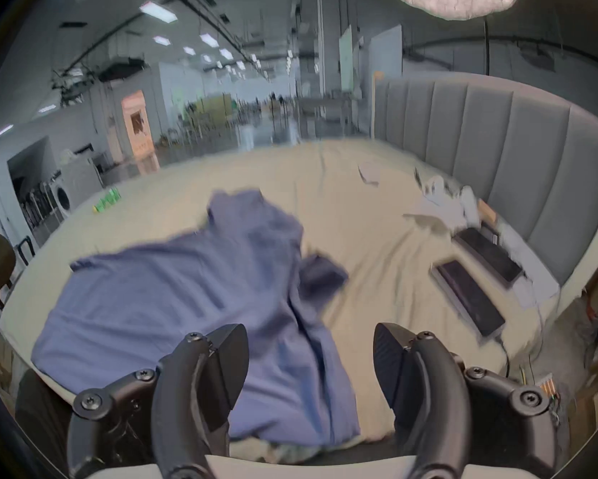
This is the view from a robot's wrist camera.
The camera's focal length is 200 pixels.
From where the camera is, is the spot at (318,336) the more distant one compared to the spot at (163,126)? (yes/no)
No.

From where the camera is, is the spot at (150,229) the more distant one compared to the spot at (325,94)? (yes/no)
No.

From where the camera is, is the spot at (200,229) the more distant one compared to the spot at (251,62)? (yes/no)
No.

